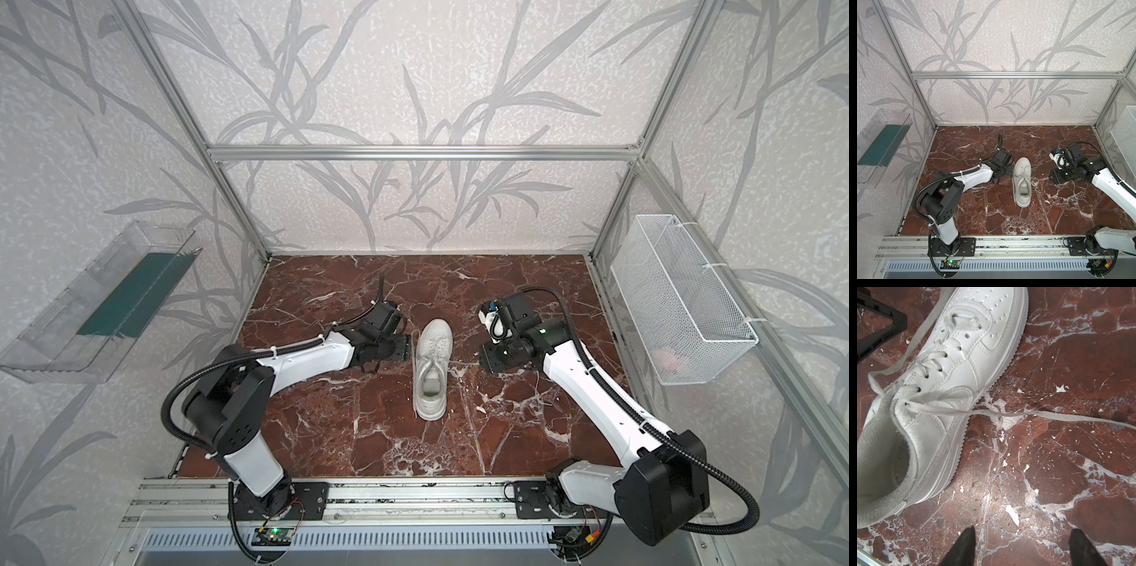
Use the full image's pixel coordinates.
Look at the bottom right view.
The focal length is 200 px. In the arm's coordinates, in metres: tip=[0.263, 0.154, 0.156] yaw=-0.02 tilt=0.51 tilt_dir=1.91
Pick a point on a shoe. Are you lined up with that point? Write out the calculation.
Shoe: at (944, 386)
Going straight down, the gripper lands at: (1042, 470)
Gap right in the picture ≈ -0.082 m
Gap up in the picture ≈ 0.084 m
Picture right, in the arm's axes = (cos(yaw), sin(yaw)) = (cos(-0.02), sin(-0.02)) = (1.000, -0.020)
Picture up, in the arm's axes = (-sin(yaw), cos(yaw)) = (0.020, 1.000)
Move = gap right · picture right + gap up · picture up = -0.082 · (1.000, -0.020) + 0.084 · (0.020, 1.000) = (-0.080, 0.086) m
Goal = tip + move = (0.263, 0.154) + (-0.080, 0.086) = (0.183, 0.240) m
Length of the move = √((-0.080)² + 0.086²) = 0.117 m
Lined up (within 0.02 m)? 0.117 ≥ 0.02, so no
